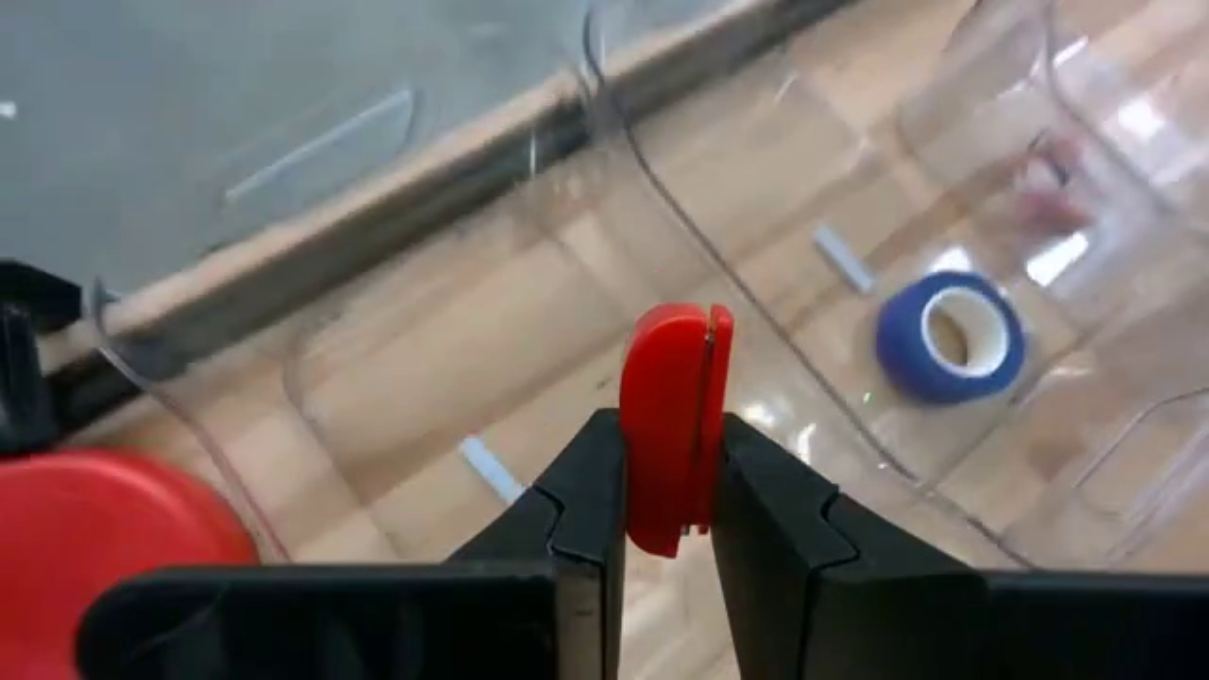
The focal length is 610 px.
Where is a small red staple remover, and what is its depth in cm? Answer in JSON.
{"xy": [675, 425], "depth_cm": 9.2}
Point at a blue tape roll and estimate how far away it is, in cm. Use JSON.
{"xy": [953, 339], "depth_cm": 29.8}
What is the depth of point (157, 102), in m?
0.328
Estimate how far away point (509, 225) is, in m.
0.306
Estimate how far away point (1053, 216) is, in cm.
34.2
